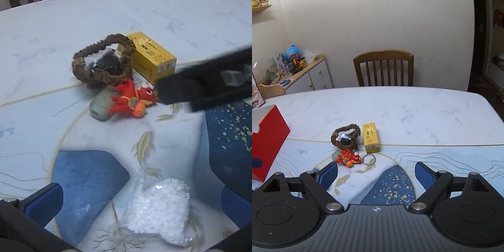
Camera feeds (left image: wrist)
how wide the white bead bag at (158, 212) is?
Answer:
Roughly 0.044 m.
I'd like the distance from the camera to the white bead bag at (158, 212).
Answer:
That's 0.167 m.
